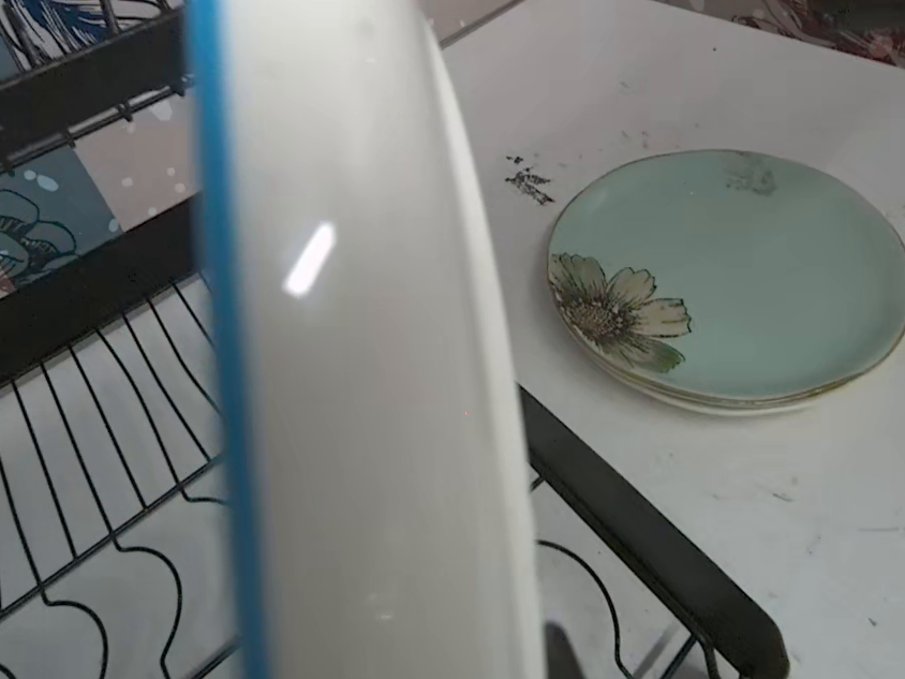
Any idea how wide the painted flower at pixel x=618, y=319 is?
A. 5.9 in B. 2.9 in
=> B.
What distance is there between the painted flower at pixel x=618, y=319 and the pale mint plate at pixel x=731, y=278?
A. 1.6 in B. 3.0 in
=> B.
